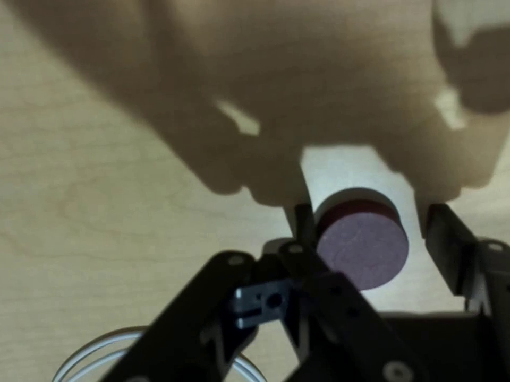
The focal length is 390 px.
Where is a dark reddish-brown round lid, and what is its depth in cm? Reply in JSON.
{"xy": [362, 235], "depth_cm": 14.8}
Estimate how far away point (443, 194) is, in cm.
17.0
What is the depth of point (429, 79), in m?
0.149
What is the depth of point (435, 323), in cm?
9.4
